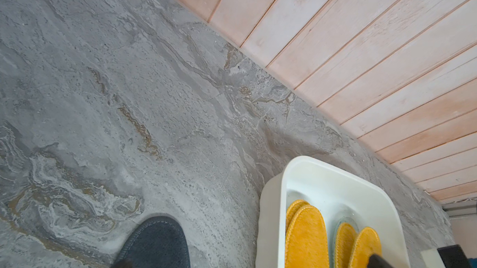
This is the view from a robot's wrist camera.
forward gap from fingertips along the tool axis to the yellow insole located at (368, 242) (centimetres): 18.3
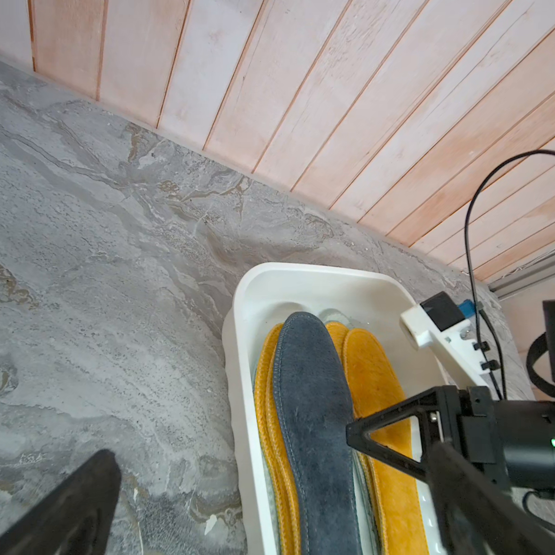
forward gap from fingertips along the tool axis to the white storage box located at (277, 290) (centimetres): 22.0
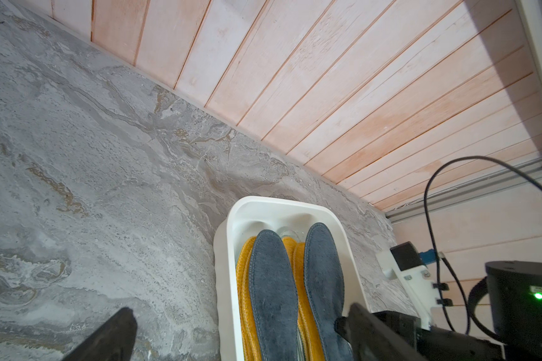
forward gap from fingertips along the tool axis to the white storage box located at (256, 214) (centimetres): 21.0
